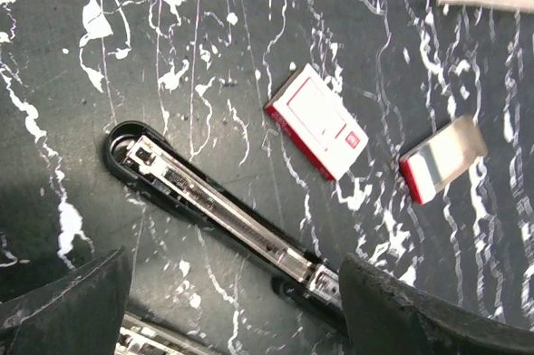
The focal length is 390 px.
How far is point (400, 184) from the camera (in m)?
0.300
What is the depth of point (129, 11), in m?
0.213
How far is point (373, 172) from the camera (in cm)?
28.8
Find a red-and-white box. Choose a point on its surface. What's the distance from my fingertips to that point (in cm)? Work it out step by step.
Where the fingertips would meet: pixel (231, 258), depth ≈ 14.9 cm
Red-and-white box: pixel (305, 108), depth ≈ 24.8 cm
Forward = object depth − fingertip depth = 24.8 − 14.9 = 9.9 cm
Right of the fingertips ≈ 4.5 cm
Down from the fingertips ≈ -8.3 cm
Distance = √(forward² + right² + down²) = √(9.9² + 4.5² + (-8.3)²) = 13.7 cm
